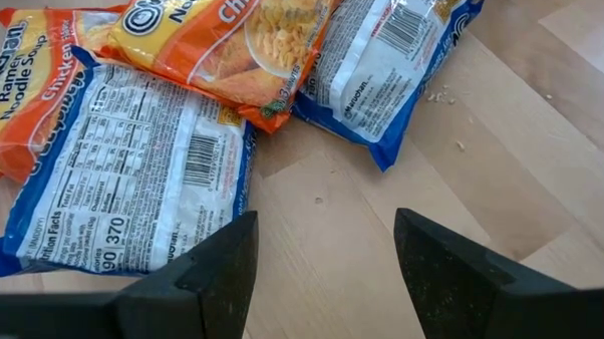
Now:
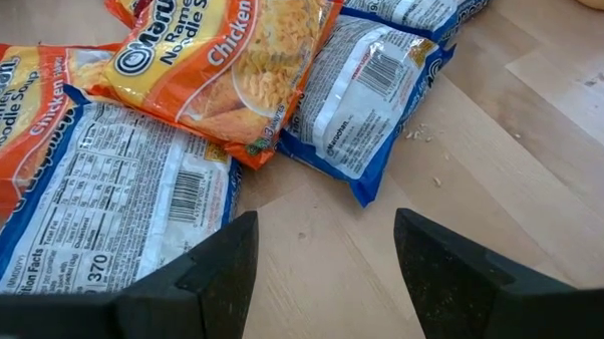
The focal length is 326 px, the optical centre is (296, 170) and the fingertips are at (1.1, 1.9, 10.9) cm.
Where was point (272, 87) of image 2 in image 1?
[287, 46]
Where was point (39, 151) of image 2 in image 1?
[52, 117]
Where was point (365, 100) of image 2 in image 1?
[386, 59]
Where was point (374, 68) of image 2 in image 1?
[396, 24]
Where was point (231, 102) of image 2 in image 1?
[244, 63]
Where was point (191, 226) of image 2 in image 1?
[206, 190]
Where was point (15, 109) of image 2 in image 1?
[26, 74]
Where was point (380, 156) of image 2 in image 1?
[401, 119]
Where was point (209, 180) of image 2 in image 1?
[223, 144]
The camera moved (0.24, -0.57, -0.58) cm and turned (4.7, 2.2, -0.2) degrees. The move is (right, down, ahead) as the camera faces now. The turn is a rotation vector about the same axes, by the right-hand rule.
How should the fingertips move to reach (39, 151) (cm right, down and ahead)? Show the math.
In image 1: (52, 117)
Lens distortion: small
Corrected for the turn = (52, 117) rotated by (-4.7, -2.2, 0.2) degrees = (35, 142)
Shift in y = 142 - 151 = -9 px, too small to triangulate
Depth by eye ≈ 19.4 cm
Right of the camera ≈ -15.5 cm
Down from the camera ≈ -1.1 cm
From the fingertips = (right, down, depth) - fingertips = (-15.5, -1.1, 19.4) - (1.1, 1.9, 10.9) = (-16.6, -3.0, 8.5) cm
Is that point where the fingertips would close? no
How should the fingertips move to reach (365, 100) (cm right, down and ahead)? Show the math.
In image 1: (386, 59)
Lens distortion: small
Corrected for the turn = (386, 59) rotated by (-4.7, -2.2, 0.2) degrees = (371, 89)
Shift in y = 89 - 100 = -11 px
Pixels from centre = 89 - 170 = -81 px
Depth = (focal length × move down - pixels from centre × move ahead) / shift = (326 × (-0.57) - (-81) × (-0.58)) / (-11) = (-185.82 - 46.98) / (-11) = -232.8 / (-11) = 21.2 cm
Right of the camera = (x - centre x) × depth / focal length = (365 - 296) × 21.2 / 326 = 4.5 cm
Down from the camera = (y - centre y) × depth / focal length = (100 - 170) × 21.2 / 326 = -4.6 cm
From the fingertips = (right, down, depth) - fingertips = (4.5, -4.6, 21.2) - (1.1, 1.9, 10.9) = (3.4, -6.5, 10.3) cm
Is that point where the fingertips would close? no
